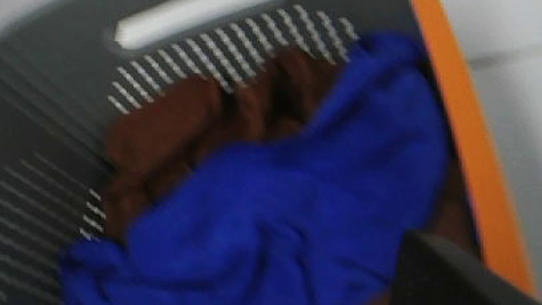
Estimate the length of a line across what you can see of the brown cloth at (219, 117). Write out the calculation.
Physical size ≈ 17.5 cm
Edge pixels: (103, 188), (314, 60)
Size in pixels = sqrt((314 - 103)^2 + (188 - 60)^2) = 247 px
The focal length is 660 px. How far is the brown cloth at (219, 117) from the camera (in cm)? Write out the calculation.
Depth = focal length * physical size / size in pixels = 660 * 17.5 / 247 = 46.8 cm
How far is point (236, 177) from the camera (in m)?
0.408
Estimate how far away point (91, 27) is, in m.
0.406
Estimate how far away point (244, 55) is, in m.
0.423
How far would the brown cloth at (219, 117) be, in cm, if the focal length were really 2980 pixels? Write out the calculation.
Depth = focal length * physical size / size in pixels = 2980 * 17.5 / 247 = 211.1 cm
